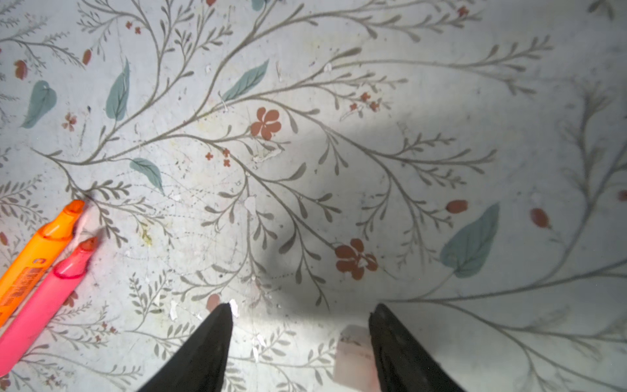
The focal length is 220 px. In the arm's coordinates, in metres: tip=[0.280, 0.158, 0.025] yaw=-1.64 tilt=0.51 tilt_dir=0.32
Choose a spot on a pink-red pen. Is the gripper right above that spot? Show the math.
Pink-red pen: at (62, 281)
Where the gripper would land: (306, 299)
Error right in the picture: about -0.138 m
Error up in the picture: about 0.002 m
Picture right, in the arm's axes = (cos(yaw), sin(yaw)) = (cos(-1.64), sin(-1.64)) = (-0.069, -0.998)
Picture up, in the arm's axes = (-sin(yaw), cos(yaw)) = (0.998, -0.069)
Move = error right * picture right + error up * picture up = -0.138 * (-0.069, -0.998) + 0.002 * (0.998, -0.069) = (0.012, 0.138) m
Goal = tip + move = (0.280, 0.158) + (0.012, 0.138) = (0.292, 0.296) m
Length of the move = sqrt(0.012^2 + 0.138^2) = 0.139 m
Lined up (within 0.02 m)? 0.139 >= 0.02, so no
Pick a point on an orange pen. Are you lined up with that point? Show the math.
Orange pen: at (51, 238)
Where the gripper would land: (306, 299)
Error right in the picture: about -0.146 m
Error up in the picture: about 0.025 m
Picture right, in the arm's axes = (cos(yaw), sin(yaw)) = (cos(-1.64), sin(-1.64)) = (-0.069, -0.998)
Picture up, in the arm's axes = (-sin(yaw), cos(yaw)) = (0.998, -0.069)
Move = error right * picture right + error up * picture up = -0.146 * (-0.069, -0.998) + 0.025 * (0.998, -0.069) = (0.035, 0.144) m
Goal = tip + move = (0.280, 0.158) + (0.035, 0.144) = (0.315, 0.302) m
Length of the move = sqrt(0.035^2 + 0.144^2) = 0.148 m
Lined up (within 0.02 m)? 0.148 >= 0.02, so no
